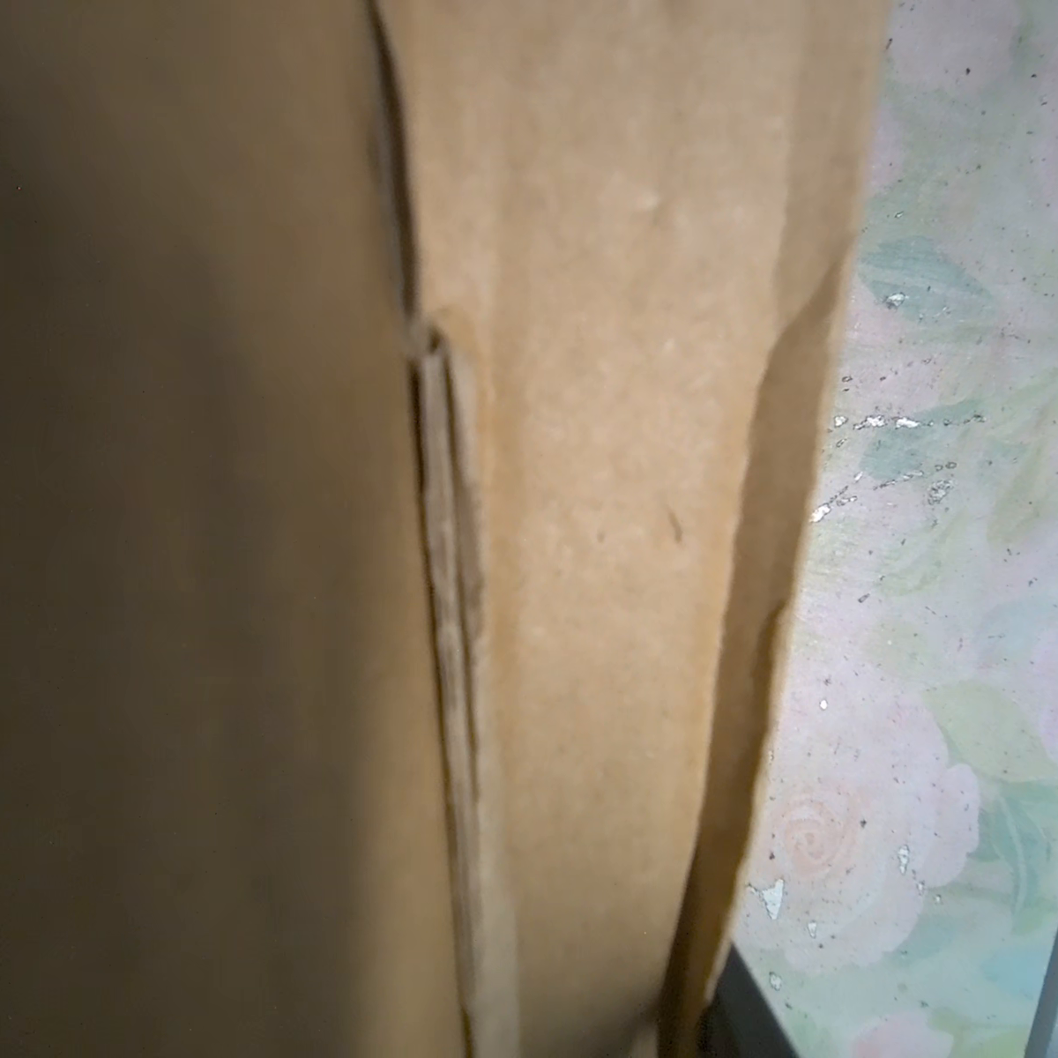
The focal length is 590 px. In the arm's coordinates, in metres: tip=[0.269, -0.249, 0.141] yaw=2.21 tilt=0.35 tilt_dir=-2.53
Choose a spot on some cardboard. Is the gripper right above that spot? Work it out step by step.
Cardboard: pixel (483, 163)
Spot straight below the gripper: (572, 676)
Error right in the picture ≈ -0.009 m
Error up in the picture ≈ 0.090 m
Picture right, in the arm's axes = (cos(yaw), sin(yaw)) = (cos(2.21), sin(2.21)) = (-0.597, 0.803)
Picture up, in the arm's axes = (-sin(yaw), cos(yaw)) = (-0.803, -0.597)
Move = error right × picture right + error up × picture up = -0.009 × (-0.597, 0.803) + 0.090 × (-0.803, -0.597) = (-0.067, -0.061) m
Target = tip + move = (0.269, -0.249) + (-0.067, -0.061) = (0.202, -0.310) m
Distance to move = √((-0.067)² + (-0.061)²) = 0.091 m
Lined up (within 0.02 m)? 0.091 ≥ 0.02, so no
